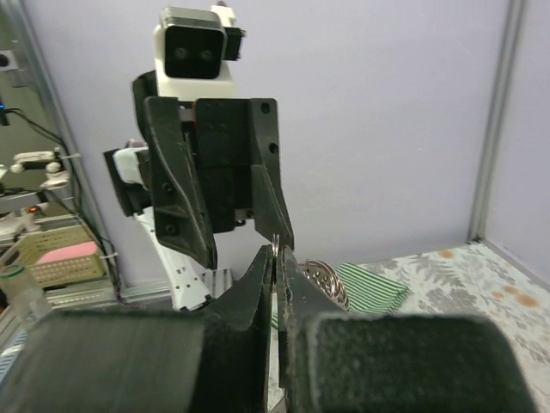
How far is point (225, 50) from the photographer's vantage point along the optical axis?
0.24m

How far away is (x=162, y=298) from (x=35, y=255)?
539 millimetres

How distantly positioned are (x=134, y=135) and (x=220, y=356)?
799 millimetres

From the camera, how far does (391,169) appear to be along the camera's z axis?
0.87 m

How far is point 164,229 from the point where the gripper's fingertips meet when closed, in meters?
0.11

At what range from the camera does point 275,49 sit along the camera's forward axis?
0.72 m

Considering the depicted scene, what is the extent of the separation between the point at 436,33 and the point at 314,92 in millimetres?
302

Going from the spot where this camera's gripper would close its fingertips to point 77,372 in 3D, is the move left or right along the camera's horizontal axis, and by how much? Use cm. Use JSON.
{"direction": "left", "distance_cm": 1.8}

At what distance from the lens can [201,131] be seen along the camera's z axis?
242 millimetres

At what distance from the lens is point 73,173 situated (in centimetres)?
74.9

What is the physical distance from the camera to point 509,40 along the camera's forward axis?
759mm

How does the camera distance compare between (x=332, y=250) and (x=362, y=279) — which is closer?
(x=362, y=279)

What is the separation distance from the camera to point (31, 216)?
126.8cm

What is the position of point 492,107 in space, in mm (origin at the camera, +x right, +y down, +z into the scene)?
(536, -258, 830)

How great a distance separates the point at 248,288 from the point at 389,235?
36.48 inches

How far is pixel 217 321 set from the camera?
0.113ft

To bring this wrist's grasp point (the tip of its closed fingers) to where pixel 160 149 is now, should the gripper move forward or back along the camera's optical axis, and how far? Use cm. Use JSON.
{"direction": "forward", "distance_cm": 6.0}

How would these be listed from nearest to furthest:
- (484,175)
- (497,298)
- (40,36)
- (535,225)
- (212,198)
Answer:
(212,198) < (40,36) < (497,298) < (535,225) < (484,175)

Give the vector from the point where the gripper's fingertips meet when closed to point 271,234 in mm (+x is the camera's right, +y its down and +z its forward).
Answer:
(-3, -3, 65)

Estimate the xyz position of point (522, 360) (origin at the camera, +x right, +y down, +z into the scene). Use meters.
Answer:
(0.438, 0.270, 0.596)

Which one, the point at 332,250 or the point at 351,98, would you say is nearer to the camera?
the point at 351,98

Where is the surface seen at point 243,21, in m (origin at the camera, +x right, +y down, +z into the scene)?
(-0.071, -0.388, 0.689)

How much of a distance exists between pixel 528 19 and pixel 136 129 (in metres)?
0.89

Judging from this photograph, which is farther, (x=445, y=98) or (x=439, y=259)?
(x=439, y=259)

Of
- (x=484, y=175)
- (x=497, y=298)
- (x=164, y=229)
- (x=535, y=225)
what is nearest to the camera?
(x=164, y=229)

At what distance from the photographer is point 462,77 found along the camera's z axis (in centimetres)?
79.6

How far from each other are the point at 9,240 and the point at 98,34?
3.073ft
